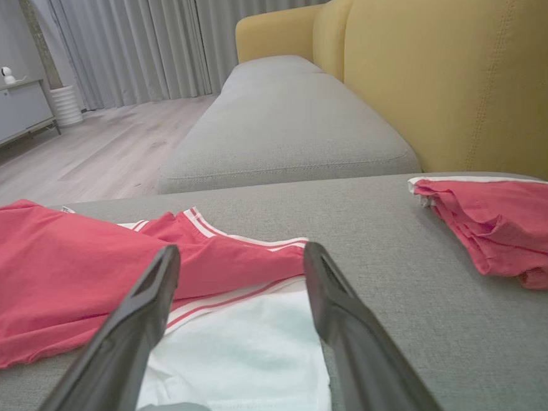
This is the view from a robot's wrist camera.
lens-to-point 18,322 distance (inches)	8.7
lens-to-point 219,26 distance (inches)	130.5
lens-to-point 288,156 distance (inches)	25.0
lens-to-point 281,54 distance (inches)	105.4
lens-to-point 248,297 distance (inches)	9.8
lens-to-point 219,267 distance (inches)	9.4
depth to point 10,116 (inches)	84.6
